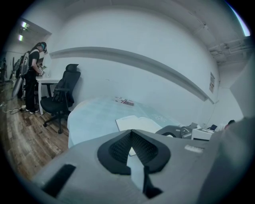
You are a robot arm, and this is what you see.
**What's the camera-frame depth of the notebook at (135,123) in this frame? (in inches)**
~13.1in

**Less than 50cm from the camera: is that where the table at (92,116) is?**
yep

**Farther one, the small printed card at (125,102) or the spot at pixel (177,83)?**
the spot at pixel (177,83)

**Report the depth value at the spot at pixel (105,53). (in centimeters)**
~88.7cm

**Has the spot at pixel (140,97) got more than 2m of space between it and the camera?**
nope

